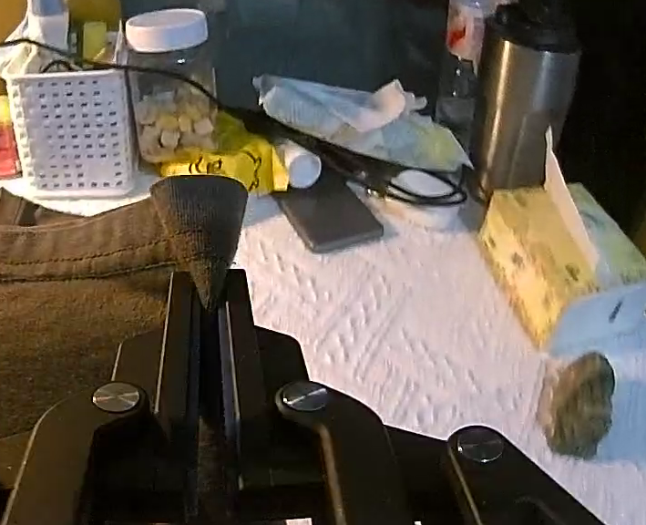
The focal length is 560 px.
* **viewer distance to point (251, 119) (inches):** 17.9
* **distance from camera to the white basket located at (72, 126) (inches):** 15.4
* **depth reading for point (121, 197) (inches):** 17.4
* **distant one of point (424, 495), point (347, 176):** point (347, 176)
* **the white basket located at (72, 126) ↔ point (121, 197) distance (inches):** 3.0
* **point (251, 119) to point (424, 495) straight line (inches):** 16.4
